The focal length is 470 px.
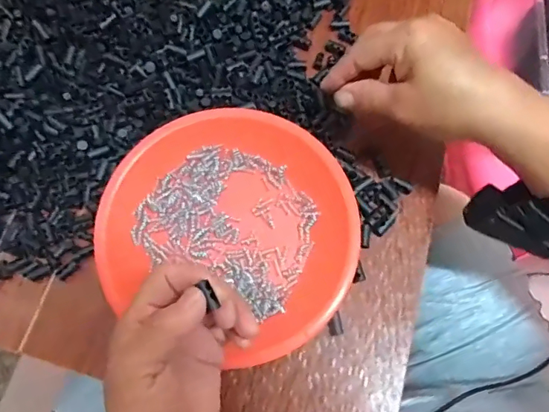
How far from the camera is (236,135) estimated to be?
0.386m

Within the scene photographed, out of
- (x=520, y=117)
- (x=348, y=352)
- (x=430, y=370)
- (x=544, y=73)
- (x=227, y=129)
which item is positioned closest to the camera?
(x=520, y=117)

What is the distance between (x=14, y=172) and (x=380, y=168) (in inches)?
12.04

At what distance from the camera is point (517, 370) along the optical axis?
15.87 inches

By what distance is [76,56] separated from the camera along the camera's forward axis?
16.36 inches

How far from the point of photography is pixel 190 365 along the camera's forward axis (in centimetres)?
28.5

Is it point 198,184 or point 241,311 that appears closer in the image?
point 241,311

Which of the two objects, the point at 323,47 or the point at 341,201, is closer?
the point at 341,201

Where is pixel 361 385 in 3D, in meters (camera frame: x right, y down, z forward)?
(0.064, 0.132, 0.341)

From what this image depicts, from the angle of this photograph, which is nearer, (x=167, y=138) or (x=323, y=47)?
(x=167, y=138)

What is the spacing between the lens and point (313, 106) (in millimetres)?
410

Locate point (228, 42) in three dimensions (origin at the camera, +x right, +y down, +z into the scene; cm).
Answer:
(-4.3, -15.1, 42.8)

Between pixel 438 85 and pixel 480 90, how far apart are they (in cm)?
2.5

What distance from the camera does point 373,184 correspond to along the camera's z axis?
0.388m

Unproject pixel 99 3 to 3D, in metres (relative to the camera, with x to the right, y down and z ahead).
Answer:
(-0.159, -0.184, 0.423)

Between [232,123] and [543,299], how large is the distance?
2.567 ft

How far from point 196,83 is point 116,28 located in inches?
3.75

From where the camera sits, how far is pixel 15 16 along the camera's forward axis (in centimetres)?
39.6

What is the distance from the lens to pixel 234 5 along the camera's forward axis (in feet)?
1.425

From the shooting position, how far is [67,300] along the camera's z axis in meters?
0.377

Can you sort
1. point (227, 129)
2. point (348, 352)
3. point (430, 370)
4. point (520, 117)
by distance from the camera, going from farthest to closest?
point (430, 370) → point (227, 129) → point (348, 352) → point (520, 117)

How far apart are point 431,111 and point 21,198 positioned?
0.330 meters

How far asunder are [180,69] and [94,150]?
103 mm
